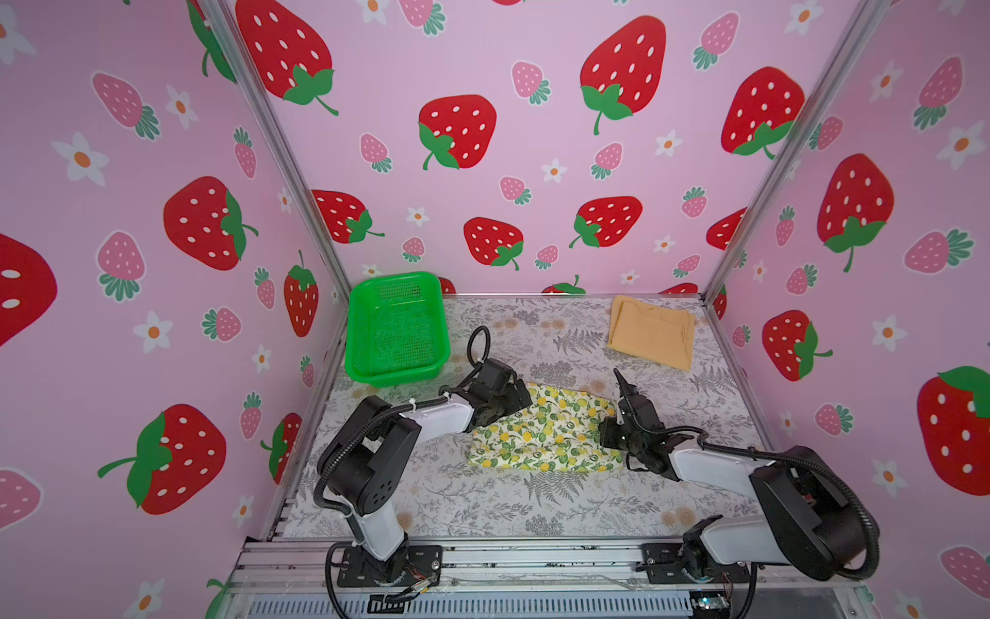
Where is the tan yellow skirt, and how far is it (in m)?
(665, 336), 1.120 m
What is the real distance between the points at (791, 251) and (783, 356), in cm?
25.8
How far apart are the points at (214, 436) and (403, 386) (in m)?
0.419
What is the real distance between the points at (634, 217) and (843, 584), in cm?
93.2
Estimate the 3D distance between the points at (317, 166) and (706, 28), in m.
0.909
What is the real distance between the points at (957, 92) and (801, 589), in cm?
89.2
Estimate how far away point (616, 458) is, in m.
0.859
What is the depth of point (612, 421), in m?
0.838
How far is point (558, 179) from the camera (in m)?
0.977
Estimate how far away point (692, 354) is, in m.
1.096
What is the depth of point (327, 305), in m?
1.146
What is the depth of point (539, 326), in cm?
116.2
